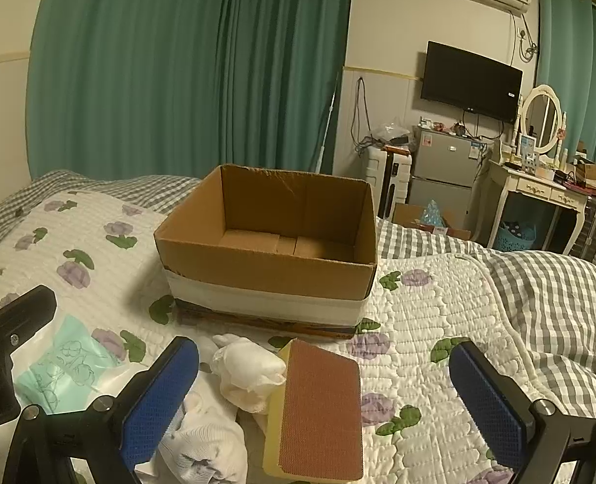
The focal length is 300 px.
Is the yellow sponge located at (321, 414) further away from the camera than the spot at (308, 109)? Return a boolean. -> false
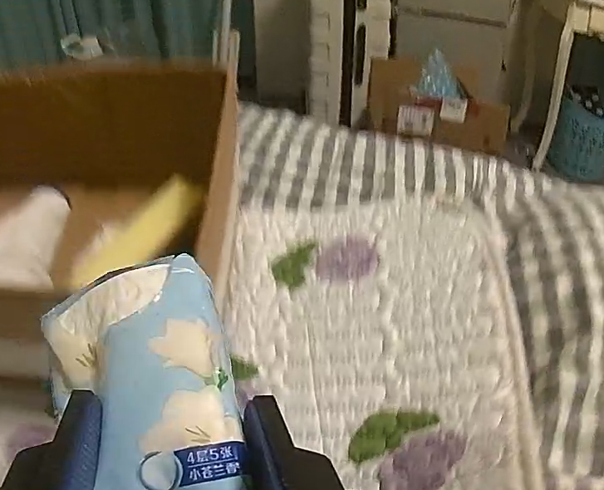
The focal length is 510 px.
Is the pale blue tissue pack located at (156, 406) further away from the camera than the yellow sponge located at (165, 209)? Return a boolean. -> false
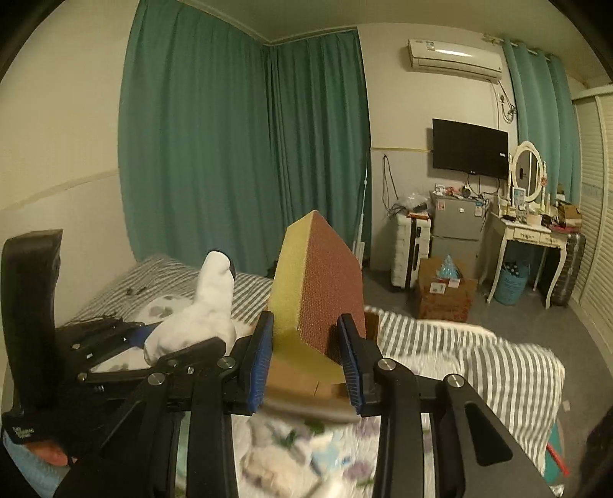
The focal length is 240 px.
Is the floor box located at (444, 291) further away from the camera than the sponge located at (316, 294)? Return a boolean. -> true
